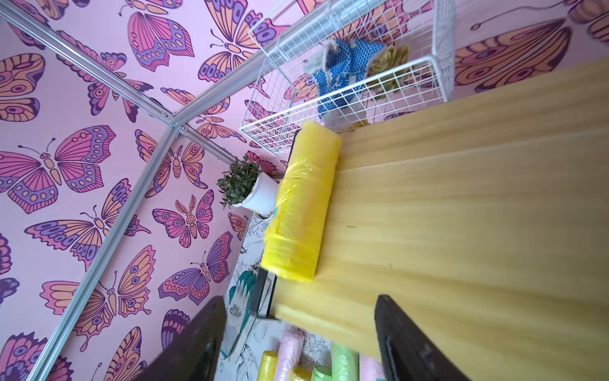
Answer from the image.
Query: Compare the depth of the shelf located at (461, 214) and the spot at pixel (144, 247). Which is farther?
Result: It would be the spot at pixel (144, 247).
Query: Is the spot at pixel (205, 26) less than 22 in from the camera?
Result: yes
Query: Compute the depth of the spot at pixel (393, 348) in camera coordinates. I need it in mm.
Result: Approximately 81 mm.
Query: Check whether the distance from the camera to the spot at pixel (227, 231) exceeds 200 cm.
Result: no
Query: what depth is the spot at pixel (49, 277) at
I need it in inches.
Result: Roughly 20.9 in.
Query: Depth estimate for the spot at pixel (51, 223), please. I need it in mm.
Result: Around 537 mm.
